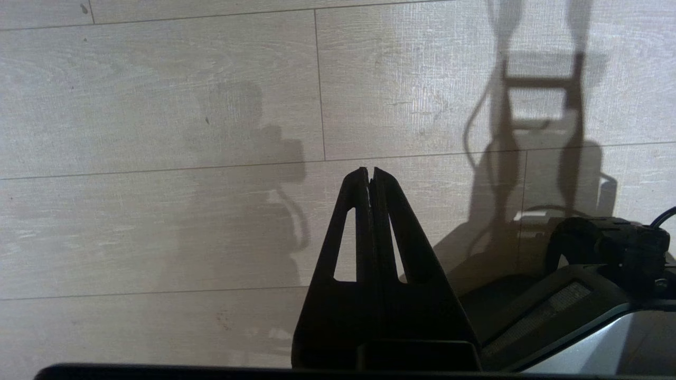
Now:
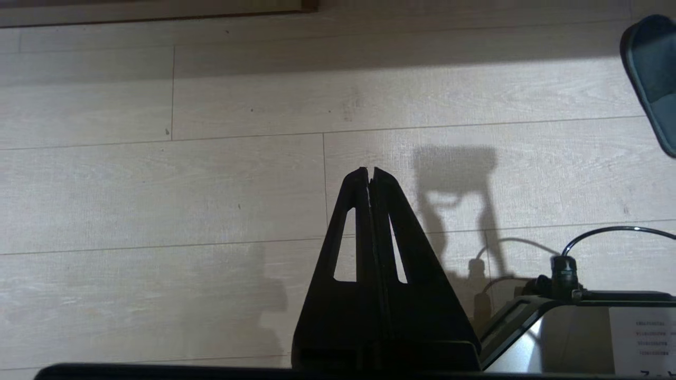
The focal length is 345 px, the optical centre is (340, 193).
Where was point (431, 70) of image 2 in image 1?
out of view
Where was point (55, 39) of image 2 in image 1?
out of view
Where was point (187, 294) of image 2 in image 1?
[162, 227]
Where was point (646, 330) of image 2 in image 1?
out of view
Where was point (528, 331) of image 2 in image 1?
[586, 337]
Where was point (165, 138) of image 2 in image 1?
[84, 19]
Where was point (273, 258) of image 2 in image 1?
[258, 186]
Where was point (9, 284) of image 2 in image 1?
out of view
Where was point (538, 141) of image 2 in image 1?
[633, 19]
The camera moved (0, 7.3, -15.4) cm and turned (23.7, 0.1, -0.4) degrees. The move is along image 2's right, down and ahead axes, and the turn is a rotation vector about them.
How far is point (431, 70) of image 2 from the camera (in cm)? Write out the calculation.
Match in image 1: out of view, so can't triangulate
Estimated depth ≈ 65.9 cm
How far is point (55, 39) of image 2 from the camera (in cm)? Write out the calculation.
Match in image 1: out of view, so can't triangulate
Estimated depth ≈ 67.4 cm
